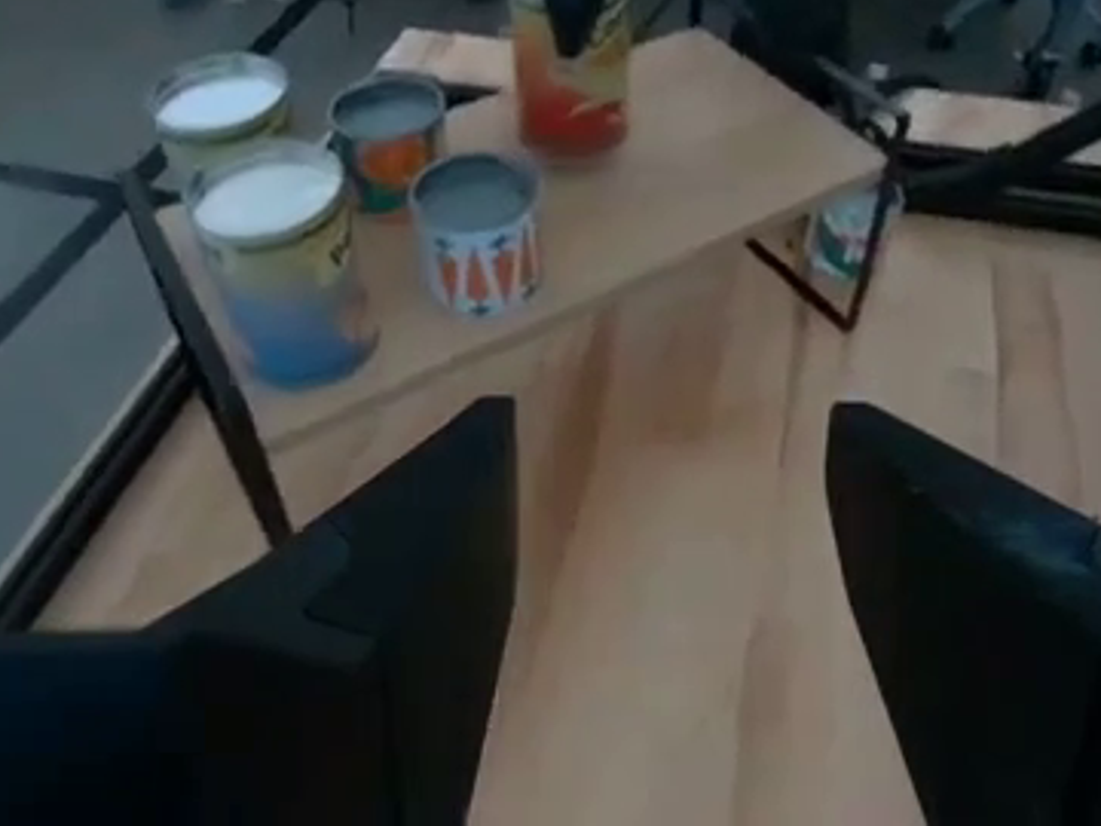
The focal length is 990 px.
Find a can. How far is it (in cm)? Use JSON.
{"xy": [267, 200], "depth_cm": 42.5}
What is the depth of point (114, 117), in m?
2.420
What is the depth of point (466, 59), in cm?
97.1
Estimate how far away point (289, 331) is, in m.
0.444
